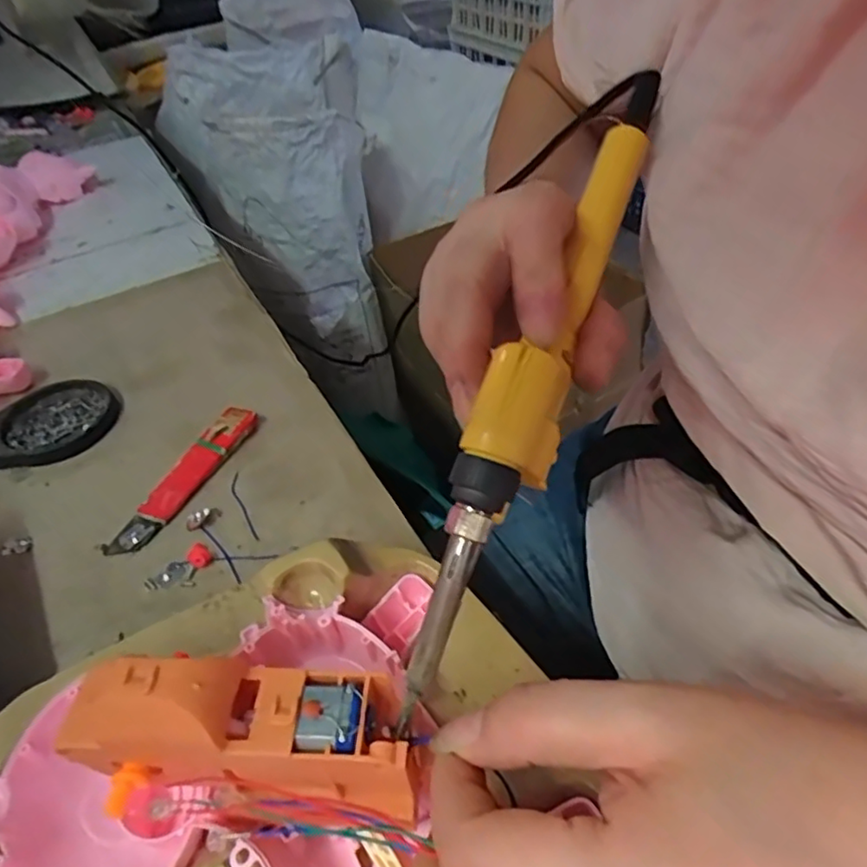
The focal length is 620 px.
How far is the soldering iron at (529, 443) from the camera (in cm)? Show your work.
Edges: (596, 104), (403, 737)
Actual size parallel to the image plane ≈ 21.0 cm
Size in pixels = √((596 - 403)² + (737 - 104)²) = 662 px
Distance from the camera = focal length · actual size / size in pixels = 620 · 21.0 / 662 = 19.7 cm
